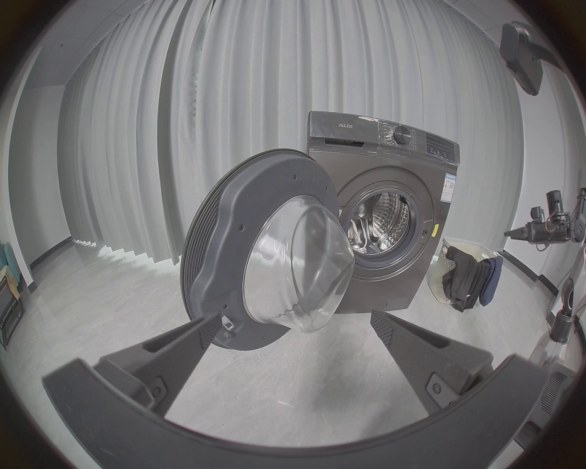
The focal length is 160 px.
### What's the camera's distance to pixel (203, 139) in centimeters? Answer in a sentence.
The distance from the camera to pixel (203, 139) is 87.5 centimetres.

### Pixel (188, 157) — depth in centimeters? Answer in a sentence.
The camera's distance to pixel (188, 157) comes out to 91.7 centimetres.

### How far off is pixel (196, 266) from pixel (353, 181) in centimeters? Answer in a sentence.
Pixel (196, 266) lies at a distance from pixel (353, 181) of about 48.2 centimetres.

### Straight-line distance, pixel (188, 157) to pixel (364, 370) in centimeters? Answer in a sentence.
A string stretched from pixel (188, 157) to pixel (364, 370) would measure 152.3 centimetres.

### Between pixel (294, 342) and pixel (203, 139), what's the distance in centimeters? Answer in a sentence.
The estimated distance from pixel (203, 139) to pixel (294, 342) is 127.6 centimetres.

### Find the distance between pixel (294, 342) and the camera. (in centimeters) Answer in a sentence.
Measured from the camera, pixel (294, 342) is 59.4 centimetres away.

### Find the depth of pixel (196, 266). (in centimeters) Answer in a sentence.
The depth of pixel (196, 266) is 19.9 centimetres.

